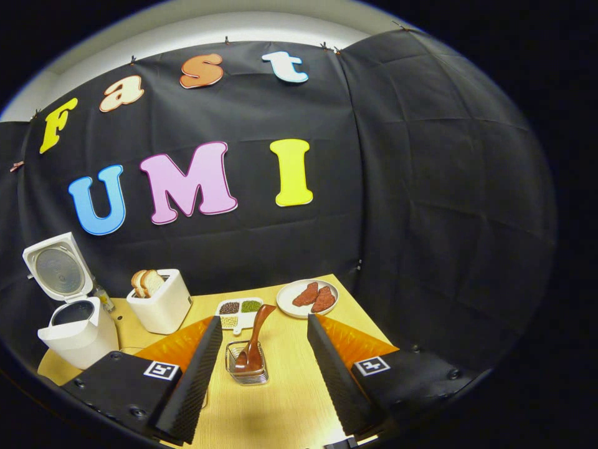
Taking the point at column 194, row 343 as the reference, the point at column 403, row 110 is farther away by 52.7 cm.
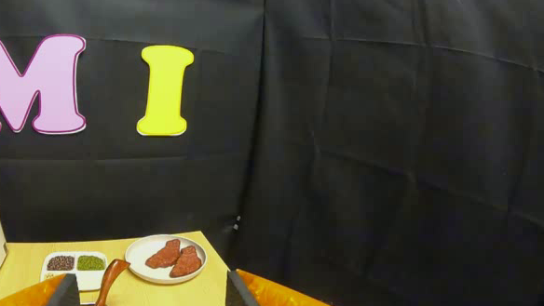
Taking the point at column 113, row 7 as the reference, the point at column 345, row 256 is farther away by 19.9 cm.
